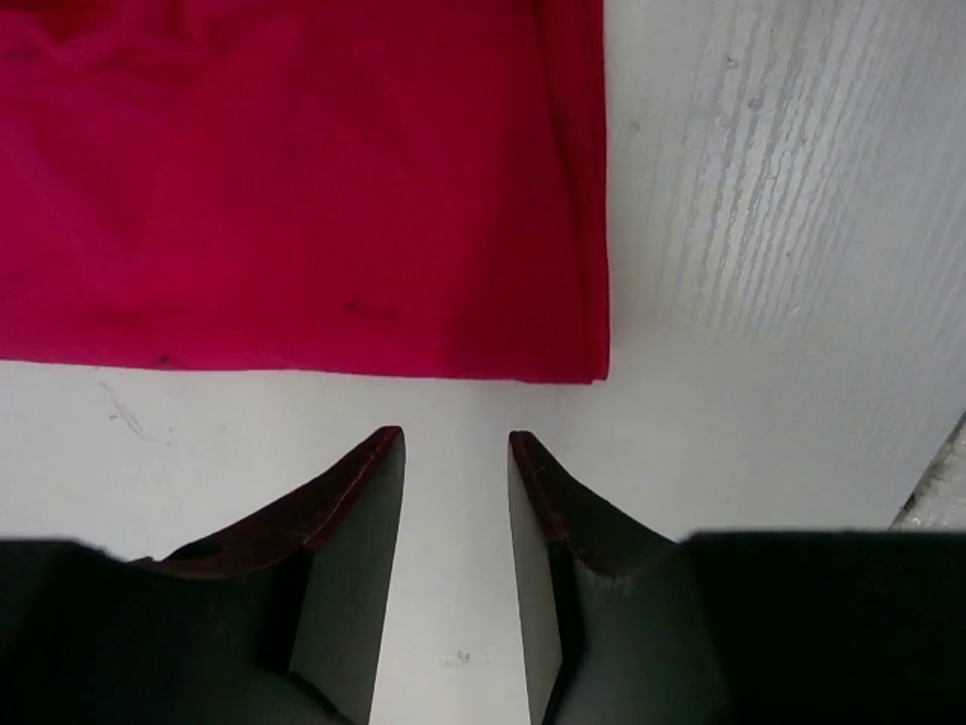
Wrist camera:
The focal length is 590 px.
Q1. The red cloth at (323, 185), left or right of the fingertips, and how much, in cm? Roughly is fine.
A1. 4 centimeters to the left.

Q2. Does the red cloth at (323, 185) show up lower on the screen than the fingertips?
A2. No.

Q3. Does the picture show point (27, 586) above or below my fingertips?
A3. Below.

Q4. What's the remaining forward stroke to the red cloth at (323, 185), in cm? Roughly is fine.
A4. 6 centimeters.

